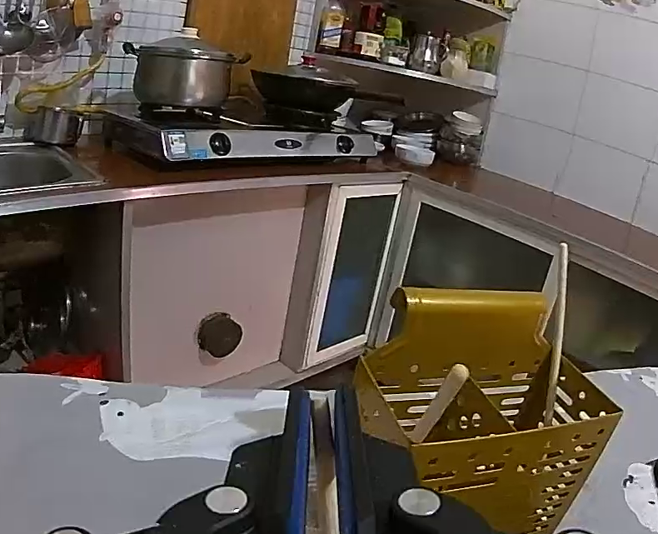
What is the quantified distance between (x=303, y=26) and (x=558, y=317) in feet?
5.68

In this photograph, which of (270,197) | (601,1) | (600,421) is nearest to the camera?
(600,421)

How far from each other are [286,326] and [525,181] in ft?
3.54

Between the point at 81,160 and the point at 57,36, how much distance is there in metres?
0.39

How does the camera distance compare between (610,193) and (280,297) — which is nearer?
(280,297)

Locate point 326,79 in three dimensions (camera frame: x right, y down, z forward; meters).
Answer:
(-0.007, -0.523, 1.374)

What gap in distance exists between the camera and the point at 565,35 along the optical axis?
1638mm

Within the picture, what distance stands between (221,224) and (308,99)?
478 millimetres

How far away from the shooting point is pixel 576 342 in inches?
51.78

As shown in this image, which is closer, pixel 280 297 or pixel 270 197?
pixel 270 197

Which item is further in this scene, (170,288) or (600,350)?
(600,350)

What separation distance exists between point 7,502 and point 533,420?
0.35 meters

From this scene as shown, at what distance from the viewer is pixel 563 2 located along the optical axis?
5.289 feet

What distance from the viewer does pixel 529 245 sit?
4.358ft

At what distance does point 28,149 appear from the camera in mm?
1067

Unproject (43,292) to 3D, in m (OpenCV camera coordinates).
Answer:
(-0.770, 0.067, 1.240)

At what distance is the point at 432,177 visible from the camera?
157.0 centimetres

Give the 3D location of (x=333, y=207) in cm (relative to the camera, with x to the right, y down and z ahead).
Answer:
(1.3, -16.2, 138.5)

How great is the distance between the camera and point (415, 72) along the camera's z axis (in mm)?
1723

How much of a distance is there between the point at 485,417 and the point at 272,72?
1.28 metres

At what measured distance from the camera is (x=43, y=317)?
1241 mm

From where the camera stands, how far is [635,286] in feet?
3.71

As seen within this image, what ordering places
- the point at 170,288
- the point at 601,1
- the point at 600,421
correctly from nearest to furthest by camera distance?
the point at 600,421 → the point at 170,288 → the point at 601,1
